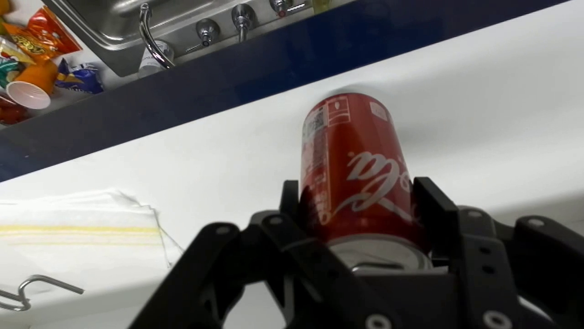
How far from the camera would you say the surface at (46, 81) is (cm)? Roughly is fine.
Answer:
86cm
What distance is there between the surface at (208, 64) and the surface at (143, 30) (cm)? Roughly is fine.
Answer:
41cm
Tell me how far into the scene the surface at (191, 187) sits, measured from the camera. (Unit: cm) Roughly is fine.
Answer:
27cm
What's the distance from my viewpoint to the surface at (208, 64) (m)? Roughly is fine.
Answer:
0.25m
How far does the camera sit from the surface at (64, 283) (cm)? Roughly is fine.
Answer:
42cm
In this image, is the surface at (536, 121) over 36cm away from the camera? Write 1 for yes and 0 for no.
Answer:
0
